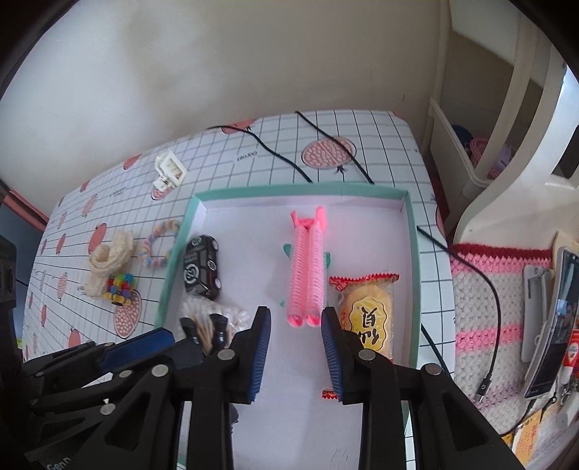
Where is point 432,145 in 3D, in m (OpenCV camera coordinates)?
(0.276, -0.218, 0.340)

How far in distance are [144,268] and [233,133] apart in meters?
0.251

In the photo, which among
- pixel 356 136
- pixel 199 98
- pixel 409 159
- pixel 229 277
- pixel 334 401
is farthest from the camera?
pixel 199 98

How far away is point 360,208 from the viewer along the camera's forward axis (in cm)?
21.4

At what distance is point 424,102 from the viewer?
295 millimetres

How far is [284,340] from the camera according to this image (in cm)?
18.2

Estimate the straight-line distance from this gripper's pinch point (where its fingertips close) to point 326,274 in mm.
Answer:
75

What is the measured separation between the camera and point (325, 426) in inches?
5.74

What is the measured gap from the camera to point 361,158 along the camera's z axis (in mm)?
249

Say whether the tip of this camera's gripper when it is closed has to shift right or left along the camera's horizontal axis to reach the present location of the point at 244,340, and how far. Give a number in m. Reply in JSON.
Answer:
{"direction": "left", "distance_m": 0.022}

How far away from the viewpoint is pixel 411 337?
0.473 feet

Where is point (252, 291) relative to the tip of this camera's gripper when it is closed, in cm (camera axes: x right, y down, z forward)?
(-3.9, -0.2, 7.5)

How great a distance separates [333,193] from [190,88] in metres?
0.392

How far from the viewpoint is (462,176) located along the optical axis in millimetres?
226

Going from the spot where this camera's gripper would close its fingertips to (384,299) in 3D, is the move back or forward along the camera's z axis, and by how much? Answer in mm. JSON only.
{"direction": "forward", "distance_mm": 25}

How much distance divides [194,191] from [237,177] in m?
0.069

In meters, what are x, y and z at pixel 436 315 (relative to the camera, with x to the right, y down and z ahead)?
(0.129, 0.055, 0.166)

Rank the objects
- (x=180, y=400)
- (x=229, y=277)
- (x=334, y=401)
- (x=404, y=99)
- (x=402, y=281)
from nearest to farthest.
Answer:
(x=180, y=400) < (x=334, y=401) < (x=402, y=281) < (x=229, y=277) < (x=404, y=99)

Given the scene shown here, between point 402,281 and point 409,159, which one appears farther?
point 409,159

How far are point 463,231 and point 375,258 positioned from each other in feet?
0.316

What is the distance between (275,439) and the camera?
0.147 metres

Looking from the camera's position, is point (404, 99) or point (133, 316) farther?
point (404, 99)

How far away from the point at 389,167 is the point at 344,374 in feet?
0.797

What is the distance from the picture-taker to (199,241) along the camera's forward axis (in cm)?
22.0

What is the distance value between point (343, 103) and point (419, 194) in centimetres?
26.5

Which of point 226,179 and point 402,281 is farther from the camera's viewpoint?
point 226,179

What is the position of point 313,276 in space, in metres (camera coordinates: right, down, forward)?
(0.014, 0.016, 0.159)
